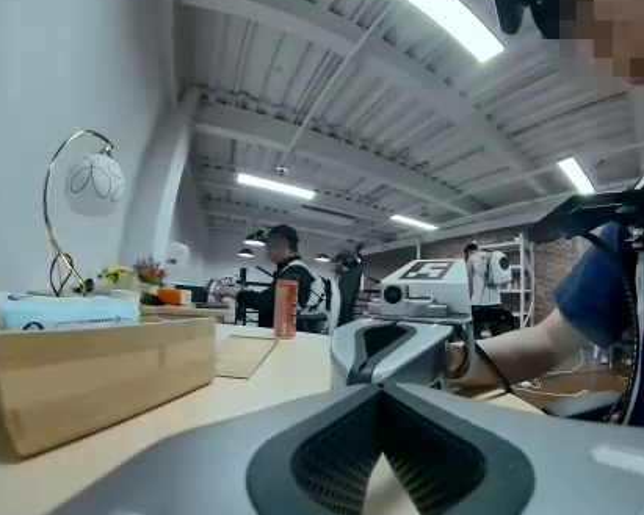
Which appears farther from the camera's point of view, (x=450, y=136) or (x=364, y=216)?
(x=364, y=216)

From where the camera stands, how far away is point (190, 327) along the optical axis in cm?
24.9

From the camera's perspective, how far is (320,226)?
16.722 feet

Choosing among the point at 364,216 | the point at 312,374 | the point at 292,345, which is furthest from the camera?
the point at 364,216

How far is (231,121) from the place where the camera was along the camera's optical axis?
102.63 inches

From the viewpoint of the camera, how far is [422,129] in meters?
2.61

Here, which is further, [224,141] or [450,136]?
[224,141]

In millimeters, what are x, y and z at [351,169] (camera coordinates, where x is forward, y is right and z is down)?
(3263, 393, -1252)

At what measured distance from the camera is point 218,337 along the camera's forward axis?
1.713 feet

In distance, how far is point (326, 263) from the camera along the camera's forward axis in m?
5.07

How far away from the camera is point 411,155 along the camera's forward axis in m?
3.21

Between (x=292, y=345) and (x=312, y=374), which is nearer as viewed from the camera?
(x=312, y=374)

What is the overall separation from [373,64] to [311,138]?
4.616ft

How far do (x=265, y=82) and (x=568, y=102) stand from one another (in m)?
3.21

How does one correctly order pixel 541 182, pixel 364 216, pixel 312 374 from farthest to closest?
1. pixel 364 216
2. pixel 541 182
3. pixel 312 374

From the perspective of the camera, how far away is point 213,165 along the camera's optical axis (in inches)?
158.73

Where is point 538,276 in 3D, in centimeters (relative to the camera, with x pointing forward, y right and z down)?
(308.5, 377.0, 28.3)

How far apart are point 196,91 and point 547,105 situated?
379.3 centimetres

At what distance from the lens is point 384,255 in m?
4.93

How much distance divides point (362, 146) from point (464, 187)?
2040 millimetres

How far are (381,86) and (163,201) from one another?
2446 mm

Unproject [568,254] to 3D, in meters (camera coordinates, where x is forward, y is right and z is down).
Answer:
(2.733, 4.174, -0.136)

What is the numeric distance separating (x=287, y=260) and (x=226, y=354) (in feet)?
4.21
